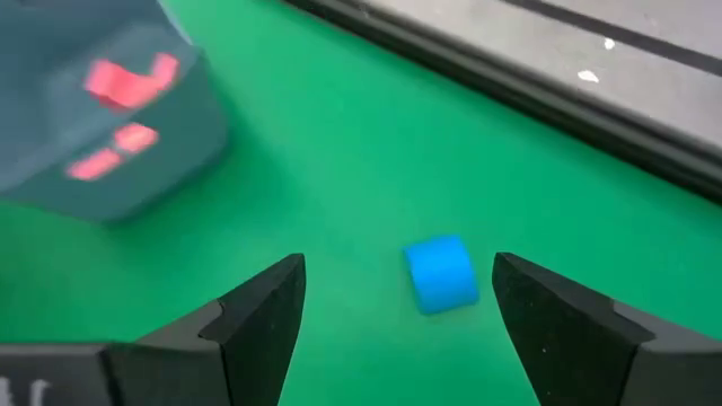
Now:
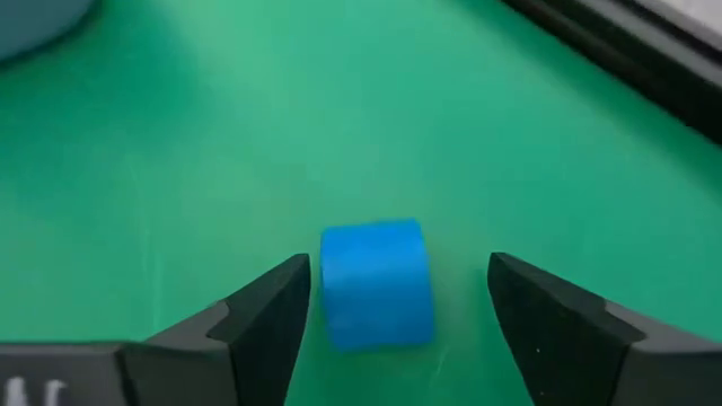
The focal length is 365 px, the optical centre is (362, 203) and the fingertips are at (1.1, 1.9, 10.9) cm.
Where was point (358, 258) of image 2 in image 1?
[428, 261]
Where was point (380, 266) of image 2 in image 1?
[442, 264]
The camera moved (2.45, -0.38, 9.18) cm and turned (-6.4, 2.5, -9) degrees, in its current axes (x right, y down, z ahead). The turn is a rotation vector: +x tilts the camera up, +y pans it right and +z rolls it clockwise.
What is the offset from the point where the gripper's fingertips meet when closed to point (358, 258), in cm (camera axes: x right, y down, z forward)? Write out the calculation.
In image 1: (428, 261)
Lens distortion: small
With the camera's turn undone = (428, 261) rotated by (6.4, -2.5, 9) degrees = (404, 228)
Shift in x = 404 - 358 = 46 px
Pixels from centre = 404 - 362 = 42 px
Depth = (focal length · move right - pixels from centre · move ahead) / shift = (365 · 2.45 - 42 · 9.18) / 46 = (894.25 - 385.56) / 46 = 508.69 / 46 = 11.1 cm
Right of the camera = (x - centre x) · depth / focal length = (358 - 362) · 11.1 / 365 = -0.1 cm
Down from the camera = (y - centre y) · depth / focal length = (258 - 203) · 11.1 / 365 = 1.7 cm
From the fingertips = (right, down, depth) - fingertips = (-0.1, 1.7, 11.1) - (1.1, 1.9, 10.9) = (-1.2, -0.2, 0.2) cm
Between the fingers? yes
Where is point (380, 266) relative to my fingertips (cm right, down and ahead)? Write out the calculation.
In image 1: (442, 264)
Lens distortion: small
With the camera's turn undone = (442, 264) rotated by (6.4, -2.5, 9) degrees = (417, 233)
Shift in x = 417 - 380 = 37 px
Pixels from centre = 417 - 362 = 55 px
Depth = (focal length · move right - pixels from centre · move ahead) / shift = (365 · 2.45 - 55 · 9.18) / 37 = (894.25 - 504.9) / 37 = 389.35 / 37 = 10.5 cm
Right of the camera = (x - centre x) · depth / focal length = (380 - 362) · 10.5 / 365 = 0.5 cm
Down from the camera = (y - centre y) · depth / focal length = (266 - 203) · 10.5 / 365 = 1.8 cm
From the fingertips = (right, down, depth) - fingertips = (0.5, 1.8, 10.5) - (1.1, 1.9, 10.9) = (-0.6, -0.1, -0.4) cm
Between the fingers? yes
